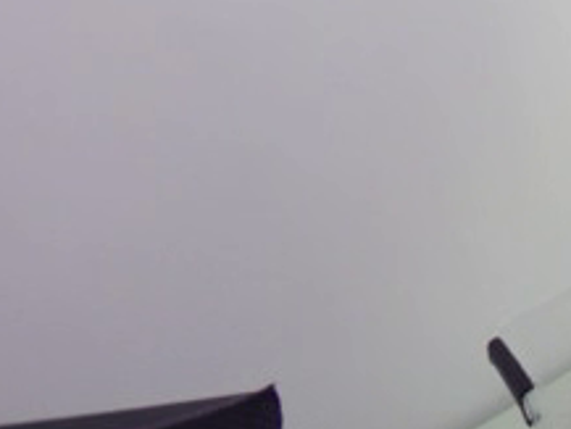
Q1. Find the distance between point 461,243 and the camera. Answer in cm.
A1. Its depth is about 67.2 centimetres.

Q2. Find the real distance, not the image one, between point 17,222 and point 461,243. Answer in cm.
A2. Roughly 54.1 centimetres in a straight line.

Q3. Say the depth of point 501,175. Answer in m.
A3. 0.665 metres from the camera.

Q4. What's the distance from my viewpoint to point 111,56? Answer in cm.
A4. 66.5 centimetres, roughly.

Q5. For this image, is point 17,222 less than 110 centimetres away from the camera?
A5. yes

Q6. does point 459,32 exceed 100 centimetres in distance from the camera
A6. no

